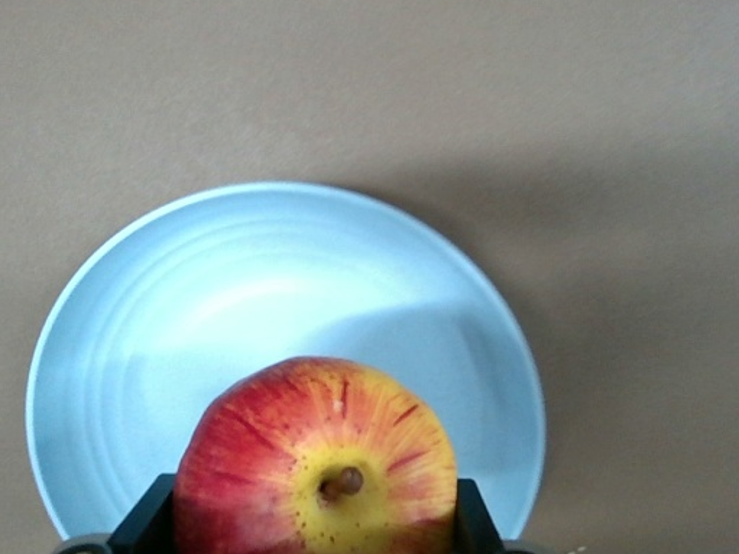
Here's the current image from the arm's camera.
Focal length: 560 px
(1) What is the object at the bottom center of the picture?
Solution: It is a red and yellow apple with a short brown stem.
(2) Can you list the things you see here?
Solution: I can see an apple, a light blue plate, a plain brownish surface and the dark tips of a gripper.
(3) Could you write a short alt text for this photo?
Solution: A gripper holds a red and yellow apple above a light blue plate on a brownish surface.
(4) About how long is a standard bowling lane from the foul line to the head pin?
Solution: It is about 60 feet, or roughly 18 meters, long.
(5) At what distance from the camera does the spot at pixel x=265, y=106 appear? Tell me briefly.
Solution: Depth: 21.7 cm.
